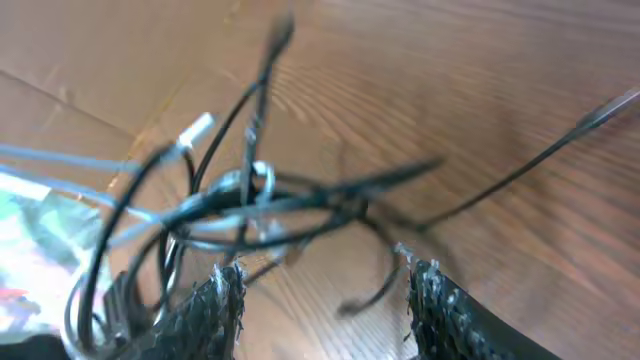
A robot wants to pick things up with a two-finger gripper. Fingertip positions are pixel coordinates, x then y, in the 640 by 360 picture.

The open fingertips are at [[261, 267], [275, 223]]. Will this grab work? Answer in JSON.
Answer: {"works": true}

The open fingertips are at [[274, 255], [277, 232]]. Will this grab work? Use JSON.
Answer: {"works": true}

